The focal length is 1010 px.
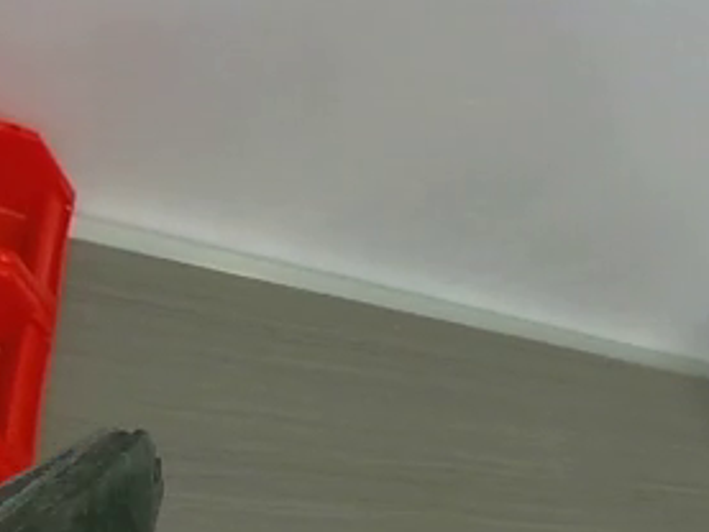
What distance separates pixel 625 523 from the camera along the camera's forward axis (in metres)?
0.881

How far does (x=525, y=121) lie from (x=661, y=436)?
1.253 ft

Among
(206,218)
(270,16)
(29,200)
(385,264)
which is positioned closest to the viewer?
(270,16)

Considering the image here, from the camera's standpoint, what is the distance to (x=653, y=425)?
982mm

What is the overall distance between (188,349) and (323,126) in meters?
0.197

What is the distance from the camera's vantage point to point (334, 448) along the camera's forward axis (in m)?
0.779

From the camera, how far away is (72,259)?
77.5cm

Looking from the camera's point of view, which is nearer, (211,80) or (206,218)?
(211,80)

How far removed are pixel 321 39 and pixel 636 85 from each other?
24.8 centimetres

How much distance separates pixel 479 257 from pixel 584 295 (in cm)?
13.8

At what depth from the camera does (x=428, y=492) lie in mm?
795

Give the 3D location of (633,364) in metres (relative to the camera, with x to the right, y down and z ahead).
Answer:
(0.292, 0.103, 1.024)

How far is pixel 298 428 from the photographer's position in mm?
775

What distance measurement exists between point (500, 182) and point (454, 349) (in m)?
0.162

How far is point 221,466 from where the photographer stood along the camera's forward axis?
72.3 cm

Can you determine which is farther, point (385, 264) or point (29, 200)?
point (385, 264)

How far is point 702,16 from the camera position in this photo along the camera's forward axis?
0.723m

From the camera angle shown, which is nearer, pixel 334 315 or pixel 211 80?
pixel 211 80

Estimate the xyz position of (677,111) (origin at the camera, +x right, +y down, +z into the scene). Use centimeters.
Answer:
(26.0, -12.5, 79.6)

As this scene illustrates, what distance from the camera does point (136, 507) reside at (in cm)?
14.1

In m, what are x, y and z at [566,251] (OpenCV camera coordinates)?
(0.200, -0.013, 0.930)

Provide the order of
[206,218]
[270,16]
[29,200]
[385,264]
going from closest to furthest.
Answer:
[270,16]
[29,200]
[206,218]
[385,264]

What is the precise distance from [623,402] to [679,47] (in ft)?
1.257
